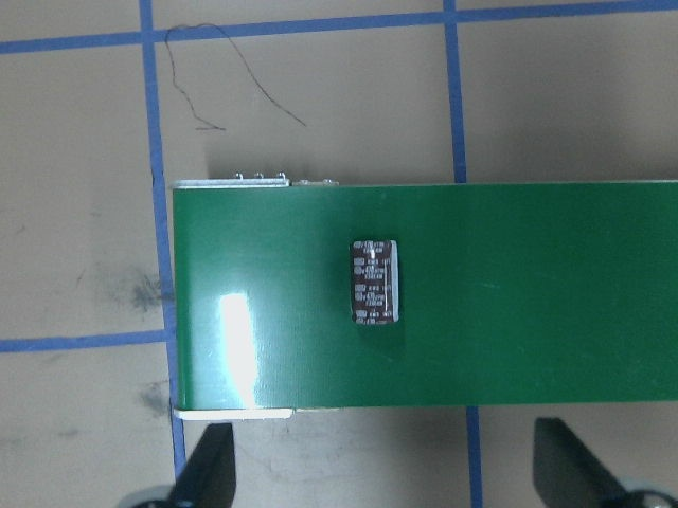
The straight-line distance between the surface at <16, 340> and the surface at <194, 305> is 18.4 cm.
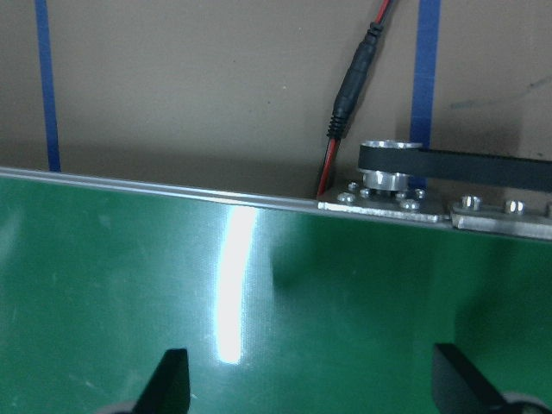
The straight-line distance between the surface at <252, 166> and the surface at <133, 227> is 7.9 cm.
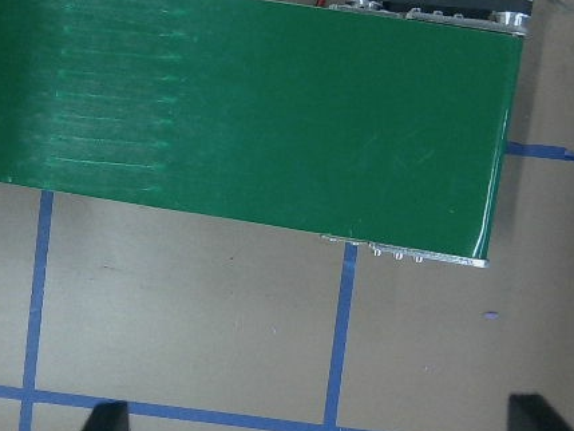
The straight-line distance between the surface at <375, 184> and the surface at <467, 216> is 6.5 cm.
